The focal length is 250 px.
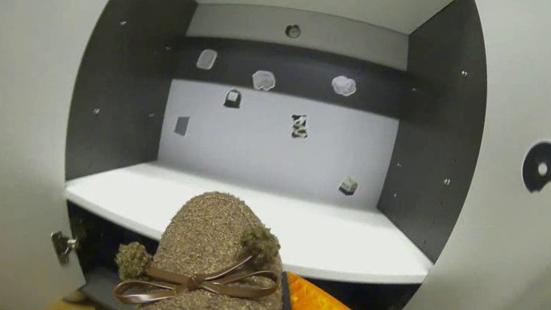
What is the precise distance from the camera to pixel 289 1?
16.78 inches

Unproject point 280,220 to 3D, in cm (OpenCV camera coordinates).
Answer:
(0.8, 10.4, 32.5)

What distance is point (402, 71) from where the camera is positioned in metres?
0.452

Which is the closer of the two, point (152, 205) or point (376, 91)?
point (152, 205)

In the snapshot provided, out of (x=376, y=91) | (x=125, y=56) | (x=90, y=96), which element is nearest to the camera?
(x=90, y=96)

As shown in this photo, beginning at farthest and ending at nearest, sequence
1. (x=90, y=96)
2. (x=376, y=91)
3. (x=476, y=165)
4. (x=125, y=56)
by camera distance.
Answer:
(x=376, y=91), (x=125, y=56), (x=90, y=96), (x=476, y=165)

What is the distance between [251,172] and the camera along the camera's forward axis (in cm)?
50.8

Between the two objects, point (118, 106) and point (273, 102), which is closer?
point (118, 106)

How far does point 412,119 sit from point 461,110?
0.162 m

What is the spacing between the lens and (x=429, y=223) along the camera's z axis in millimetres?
271

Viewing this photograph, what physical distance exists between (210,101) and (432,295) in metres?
0.537

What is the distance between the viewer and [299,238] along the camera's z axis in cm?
27.6

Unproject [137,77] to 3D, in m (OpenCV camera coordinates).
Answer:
(-0.251, -0.162, 0.369)

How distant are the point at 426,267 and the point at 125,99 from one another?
534 mm

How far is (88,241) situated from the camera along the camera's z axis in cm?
28.5

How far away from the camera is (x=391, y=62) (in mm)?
452

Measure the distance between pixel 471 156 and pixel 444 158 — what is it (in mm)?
62

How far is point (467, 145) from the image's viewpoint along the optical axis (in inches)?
8.84

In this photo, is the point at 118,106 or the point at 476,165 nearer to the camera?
the point at 476,165

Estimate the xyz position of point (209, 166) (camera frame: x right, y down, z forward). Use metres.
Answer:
(-0.145, 0.029, 0.514)

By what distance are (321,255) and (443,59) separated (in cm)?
37.9

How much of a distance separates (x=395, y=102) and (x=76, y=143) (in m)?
0.591

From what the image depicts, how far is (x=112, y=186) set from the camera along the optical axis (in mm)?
296
